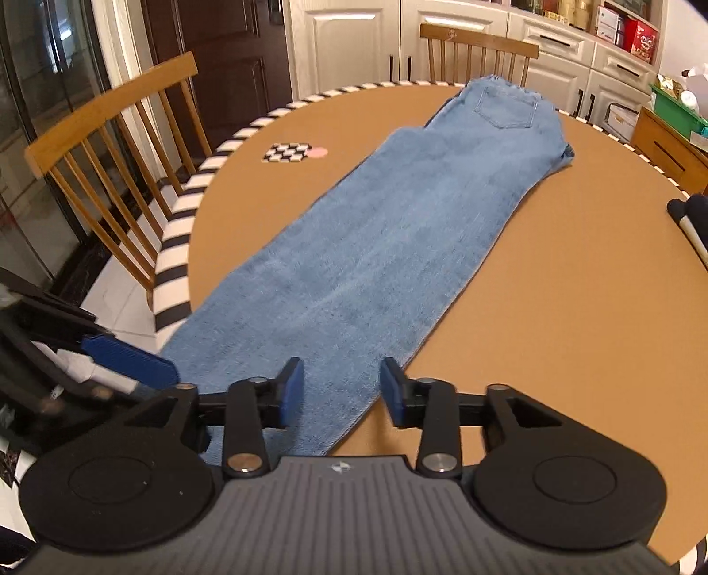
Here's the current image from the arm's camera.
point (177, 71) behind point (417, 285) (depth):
32.5 centimetres.
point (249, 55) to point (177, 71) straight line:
128.8 centimetres.
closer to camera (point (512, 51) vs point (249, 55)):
Point (512, 51).
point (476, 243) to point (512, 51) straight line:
123.6 centimetres.
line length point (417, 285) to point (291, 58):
136.1 centimetres.
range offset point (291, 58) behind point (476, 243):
85.9 centimetres.
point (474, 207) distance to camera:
26.5 centimetres.
